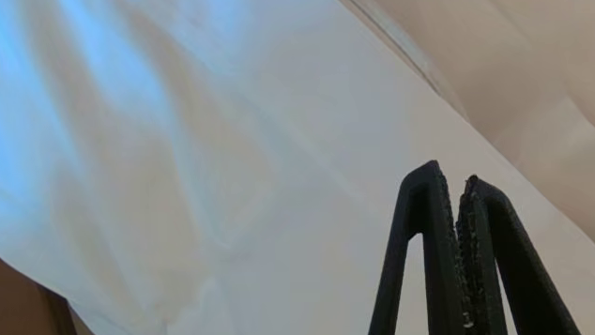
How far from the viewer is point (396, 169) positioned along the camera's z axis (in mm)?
248

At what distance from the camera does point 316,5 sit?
24.5cm

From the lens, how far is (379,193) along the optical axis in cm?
25.4

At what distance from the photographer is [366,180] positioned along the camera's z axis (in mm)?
254

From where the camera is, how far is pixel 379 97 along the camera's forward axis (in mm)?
243

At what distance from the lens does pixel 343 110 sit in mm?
251

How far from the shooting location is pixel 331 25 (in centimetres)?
24.4

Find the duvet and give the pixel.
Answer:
[232,164]
